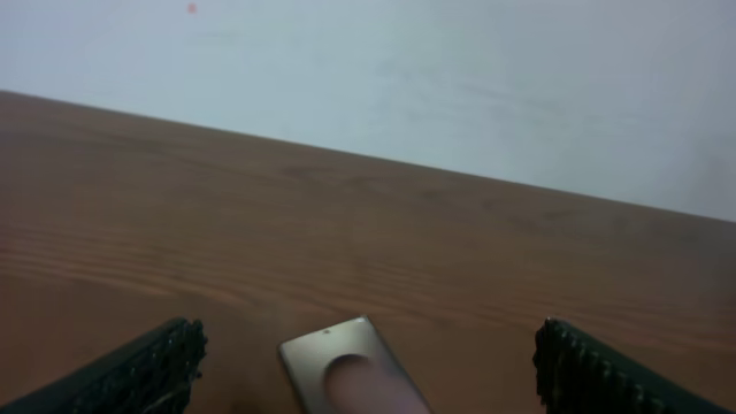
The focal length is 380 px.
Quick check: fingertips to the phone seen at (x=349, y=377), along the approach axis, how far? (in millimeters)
110 mm

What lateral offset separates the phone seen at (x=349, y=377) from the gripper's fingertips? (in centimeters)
left 1.5 cm

